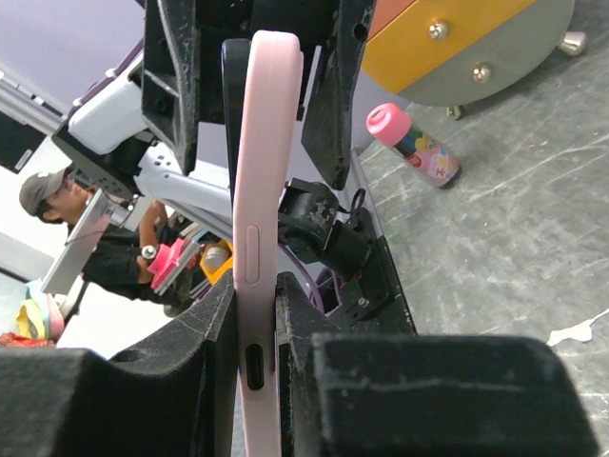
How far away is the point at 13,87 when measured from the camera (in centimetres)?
72.6

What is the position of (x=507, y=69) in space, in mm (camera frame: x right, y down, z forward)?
(236, -184, 492)

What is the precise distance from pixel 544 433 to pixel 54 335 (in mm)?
3123

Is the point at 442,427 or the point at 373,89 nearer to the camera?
the point at 442,427

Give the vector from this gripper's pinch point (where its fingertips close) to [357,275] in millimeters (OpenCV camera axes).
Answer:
(86, 45, 415)

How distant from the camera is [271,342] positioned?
0.118m

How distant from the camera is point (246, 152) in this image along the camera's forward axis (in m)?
0.100

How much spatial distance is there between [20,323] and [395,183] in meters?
3.010

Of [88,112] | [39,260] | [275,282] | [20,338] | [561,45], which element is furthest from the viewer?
[39,260]

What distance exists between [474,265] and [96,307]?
9.656ft

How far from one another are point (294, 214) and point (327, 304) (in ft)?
0.542

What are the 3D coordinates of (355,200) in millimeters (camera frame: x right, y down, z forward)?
(78, -43, 644)

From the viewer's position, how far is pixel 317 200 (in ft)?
1.692

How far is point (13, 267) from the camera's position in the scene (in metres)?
3.016

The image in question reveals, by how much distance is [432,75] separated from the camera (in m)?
0.522

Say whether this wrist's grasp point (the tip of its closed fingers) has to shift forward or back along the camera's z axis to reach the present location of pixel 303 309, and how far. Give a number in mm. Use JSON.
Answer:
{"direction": "back", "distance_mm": 47}

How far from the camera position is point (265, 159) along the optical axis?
0.331ft

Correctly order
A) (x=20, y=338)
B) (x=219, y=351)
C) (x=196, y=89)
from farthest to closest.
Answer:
1. (x=20, y=338)
2. (x=196, y=89)
3. (x=219, y=351)

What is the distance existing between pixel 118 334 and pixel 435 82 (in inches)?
112.25

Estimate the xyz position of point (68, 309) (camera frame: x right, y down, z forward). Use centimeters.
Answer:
(-161.4, 55.8, 272.1)

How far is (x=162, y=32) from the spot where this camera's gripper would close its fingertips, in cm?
13.4

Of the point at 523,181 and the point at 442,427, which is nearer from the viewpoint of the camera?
the point at 442,427

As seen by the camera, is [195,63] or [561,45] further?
[561,45]

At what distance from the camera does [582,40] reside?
1.509 feet

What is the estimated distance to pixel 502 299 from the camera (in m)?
0.385

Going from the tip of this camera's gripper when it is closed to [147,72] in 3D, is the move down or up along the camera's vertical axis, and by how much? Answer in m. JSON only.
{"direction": "up", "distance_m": 0.095}

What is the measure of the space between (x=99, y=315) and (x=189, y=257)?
1840 millimetres
